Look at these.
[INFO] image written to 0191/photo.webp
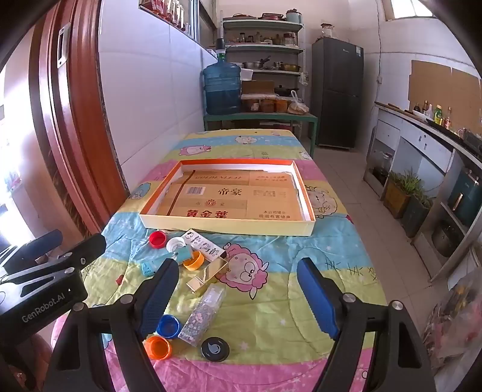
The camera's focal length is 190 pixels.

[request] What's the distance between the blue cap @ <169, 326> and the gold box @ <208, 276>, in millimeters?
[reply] 83
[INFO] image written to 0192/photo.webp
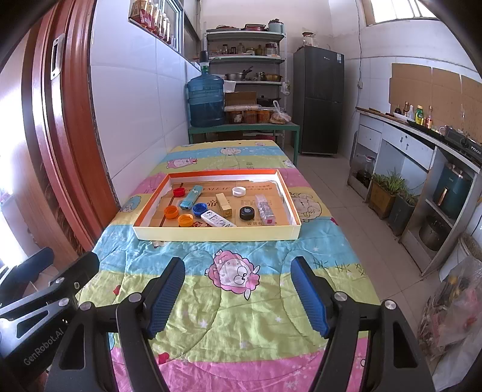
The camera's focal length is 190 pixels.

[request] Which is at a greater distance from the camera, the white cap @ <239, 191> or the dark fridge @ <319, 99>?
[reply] dark fridge
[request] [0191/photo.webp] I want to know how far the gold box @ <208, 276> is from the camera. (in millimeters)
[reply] 221
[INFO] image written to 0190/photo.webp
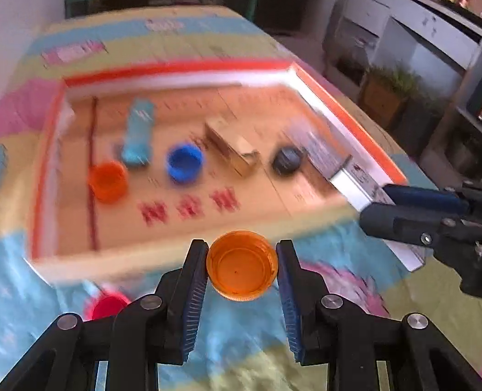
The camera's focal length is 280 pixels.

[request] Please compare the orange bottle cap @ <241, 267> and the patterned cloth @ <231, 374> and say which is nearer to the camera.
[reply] orange bottle cap
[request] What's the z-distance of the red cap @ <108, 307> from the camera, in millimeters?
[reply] 144
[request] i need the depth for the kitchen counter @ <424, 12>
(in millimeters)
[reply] 846
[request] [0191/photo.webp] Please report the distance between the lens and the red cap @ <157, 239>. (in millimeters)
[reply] 287
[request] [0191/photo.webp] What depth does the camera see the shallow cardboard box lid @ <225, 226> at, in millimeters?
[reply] 288
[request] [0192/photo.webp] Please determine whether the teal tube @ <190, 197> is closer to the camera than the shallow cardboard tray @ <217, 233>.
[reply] Nope.
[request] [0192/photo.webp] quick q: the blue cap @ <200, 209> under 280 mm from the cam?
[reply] Nope.
